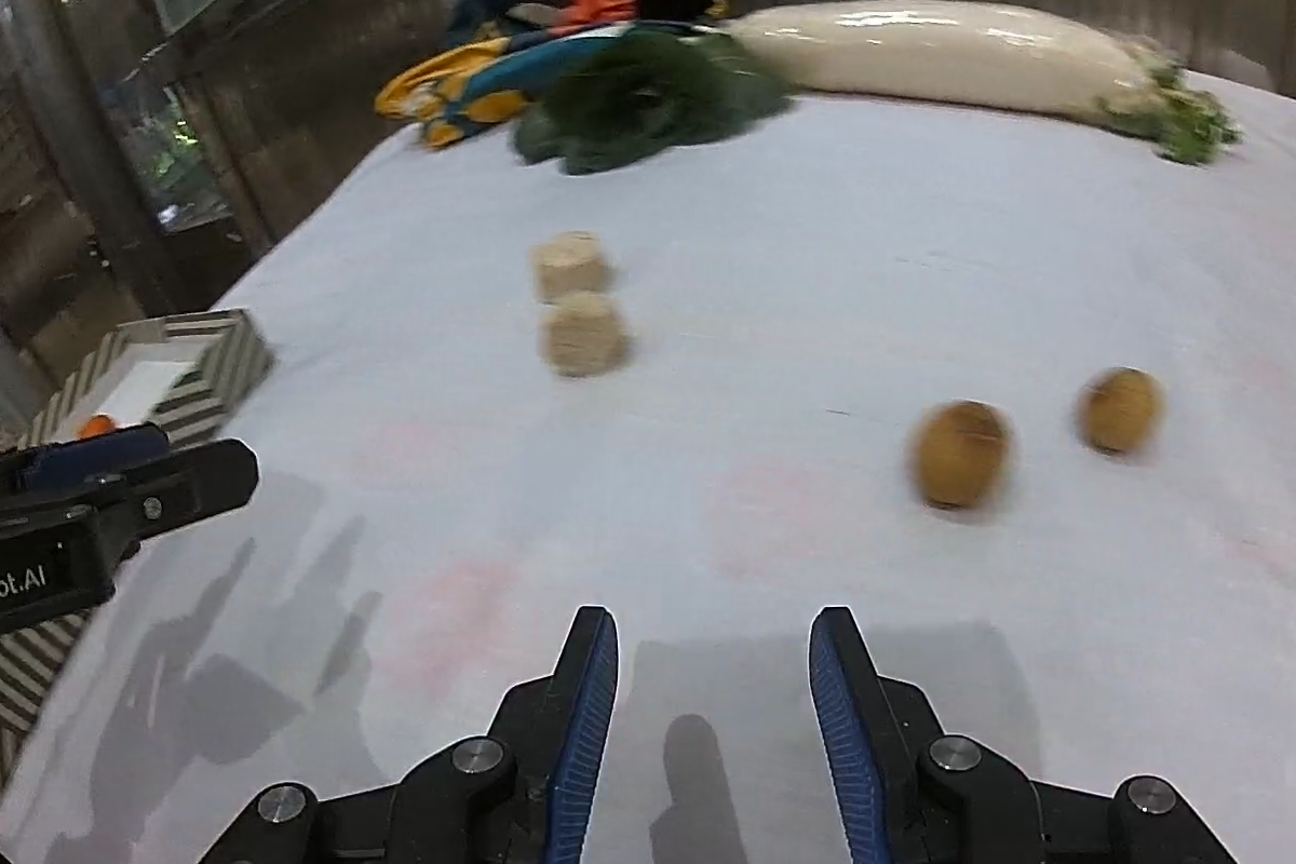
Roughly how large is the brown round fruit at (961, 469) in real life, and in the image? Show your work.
Physical span ~ 2.7 cm
Edges: (961, 402), (961, 507)
Span in the image = 507 - 402 = 105 px
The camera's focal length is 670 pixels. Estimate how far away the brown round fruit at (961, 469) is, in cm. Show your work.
Depth = focal length * physical span / span in the image = 670 * 2.7 / 105 = 17.2 cm
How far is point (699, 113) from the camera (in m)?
0.37
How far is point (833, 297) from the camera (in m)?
0.24
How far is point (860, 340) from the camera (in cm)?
22.6
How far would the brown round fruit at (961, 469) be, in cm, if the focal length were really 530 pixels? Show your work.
Depth = focal length * physical span / span in the image = 530 * 2.7 / 105 = 13.6 cm
